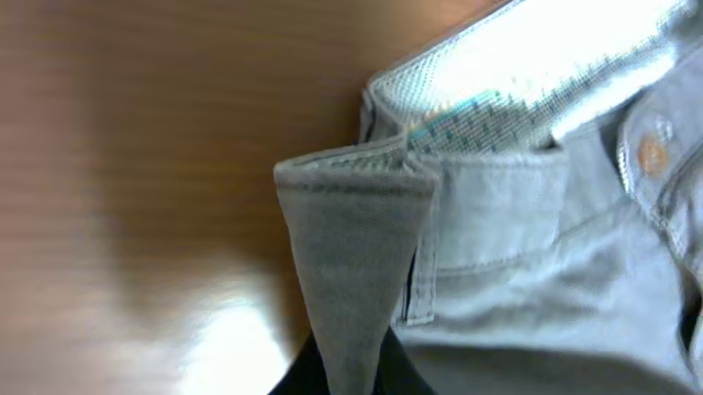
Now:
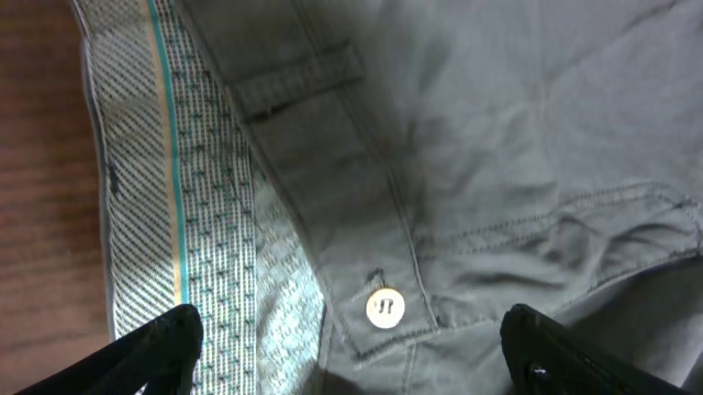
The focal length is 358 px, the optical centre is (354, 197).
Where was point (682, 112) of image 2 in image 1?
out of view
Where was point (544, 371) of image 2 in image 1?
on the gripper
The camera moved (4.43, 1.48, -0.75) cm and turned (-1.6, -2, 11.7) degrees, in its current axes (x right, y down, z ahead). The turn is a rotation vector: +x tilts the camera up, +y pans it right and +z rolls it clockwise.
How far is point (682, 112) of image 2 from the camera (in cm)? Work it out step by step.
In image 1: out of view, so can't triangulate
Estimated depth ≈ 21.0 cm
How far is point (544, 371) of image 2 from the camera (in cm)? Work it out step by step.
In image 1: it moves with the camera, so can't triangulate
Estimated depth ≈ 7.8 cm
